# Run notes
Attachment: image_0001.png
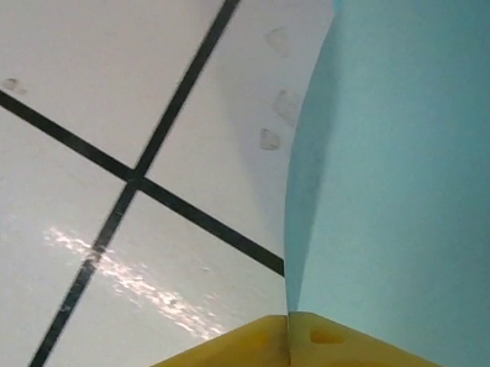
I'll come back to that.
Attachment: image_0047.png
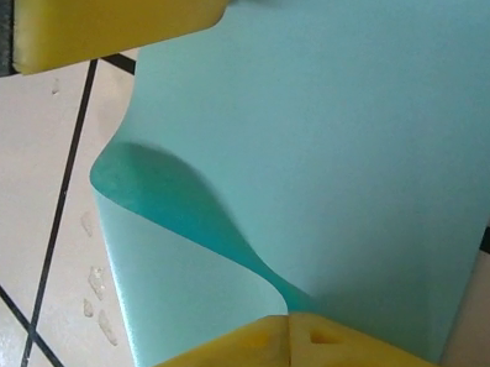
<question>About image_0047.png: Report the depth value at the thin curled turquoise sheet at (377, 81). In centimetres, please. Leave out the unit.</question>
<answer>8.8</answer>
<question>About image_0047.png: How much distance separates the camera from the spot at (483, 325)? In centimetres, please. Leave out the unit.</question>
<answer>7.8</answer>
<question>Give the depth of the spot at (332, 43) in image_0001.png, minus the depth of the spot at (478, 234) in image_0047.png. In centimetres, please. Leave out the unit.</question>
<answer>4.3</answer>
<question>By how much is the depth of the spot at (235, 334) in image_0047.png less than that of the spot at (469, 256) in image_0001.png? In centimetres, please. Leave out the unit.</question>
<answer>3.3</answer>
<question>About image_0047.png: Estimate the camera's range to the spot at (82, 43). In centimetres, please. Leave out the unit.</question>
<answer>7.8</answer>
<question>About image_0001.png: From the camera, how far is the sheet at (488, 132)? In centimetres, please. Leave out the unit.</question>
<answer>11.3</answer>
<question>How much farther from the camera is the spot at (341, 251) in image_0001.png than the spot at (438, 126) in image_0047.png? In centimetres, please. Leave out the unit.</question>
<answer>4.2</answer>
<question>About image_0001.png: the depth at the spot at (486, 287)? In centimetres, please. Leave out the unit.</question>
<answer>11.5</answer>
